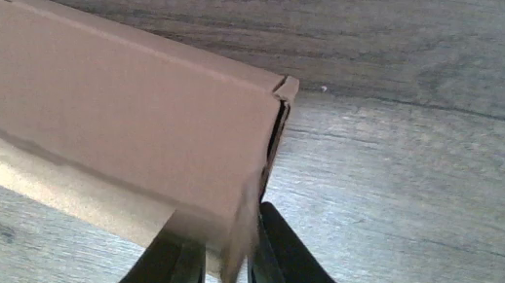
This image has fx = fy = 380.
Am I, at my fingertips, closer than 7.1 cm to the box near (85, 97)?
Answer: yes
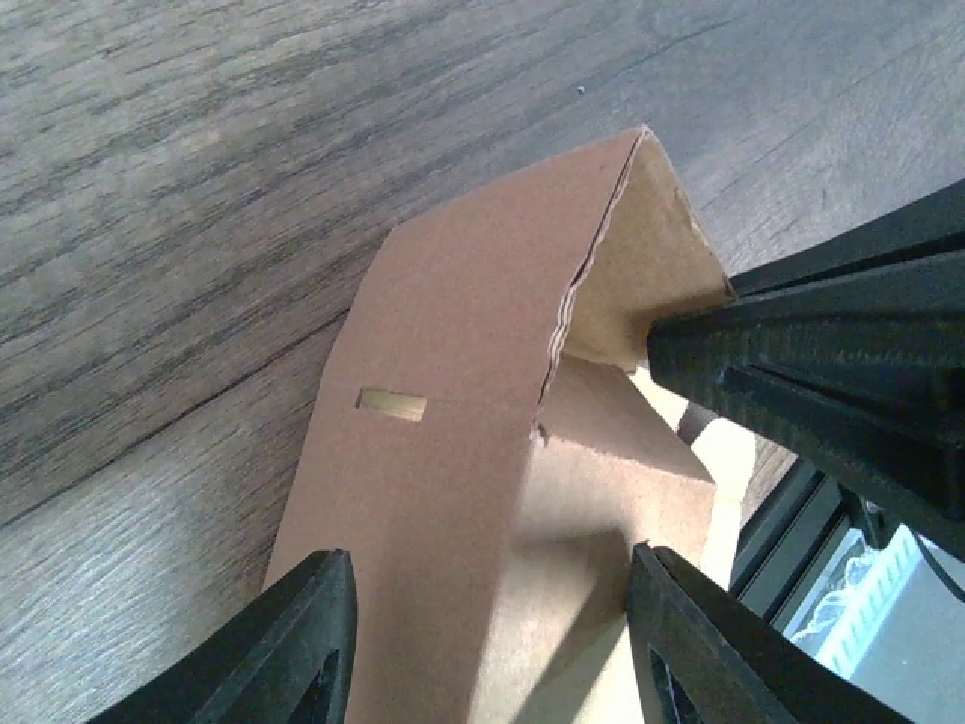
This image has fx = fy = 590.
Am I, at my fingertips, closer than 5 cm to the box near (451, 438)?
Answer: yes
